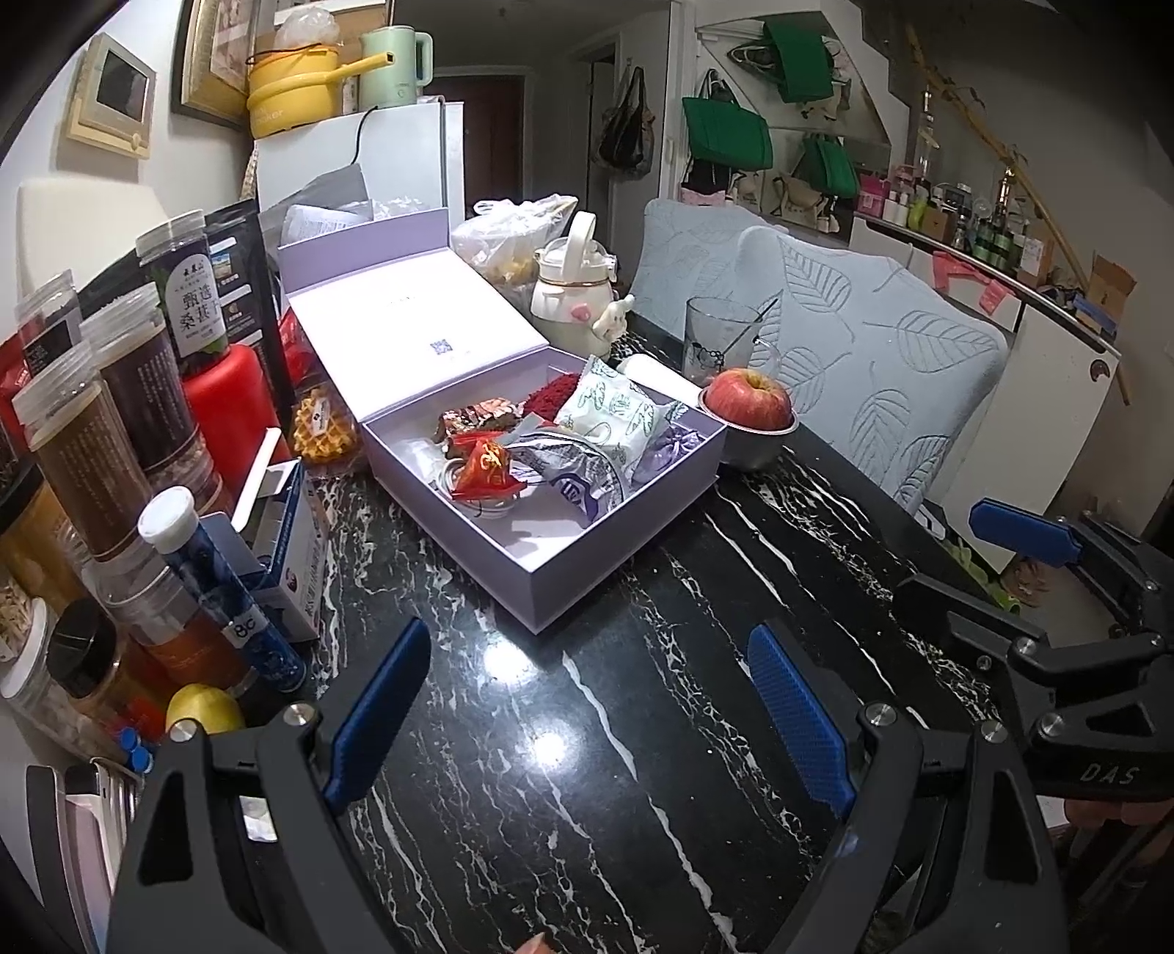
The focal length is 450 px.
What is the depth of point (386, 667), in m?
0.086
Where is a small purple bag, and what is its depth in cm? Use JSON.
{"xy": [663, 447], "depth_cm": 36.6}
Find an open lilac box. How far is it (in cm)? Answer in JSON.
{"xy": [609, 539], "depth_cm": 28.6}
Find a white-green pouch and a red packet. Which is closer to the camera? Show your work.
White-green pouch: pixel (615, 414), depth ≈ 35.7 cm
Red packet: pixel (485, 462), depth ≈ 29.9 cm
Comparison: 29.9 < 35.7
Closer to the camera: red packet
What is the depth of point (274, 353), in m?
0.359
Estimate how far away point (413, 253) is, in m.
0.473
